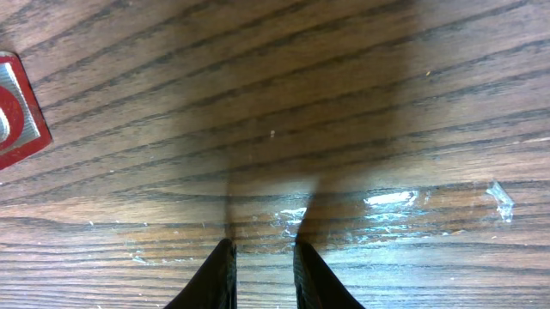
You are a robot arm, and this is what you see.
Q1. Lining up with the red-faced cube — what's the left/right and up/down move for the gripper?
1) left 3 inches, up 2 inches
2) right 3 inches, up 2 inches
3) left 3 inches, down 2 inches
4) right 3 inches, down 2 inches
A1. 1)

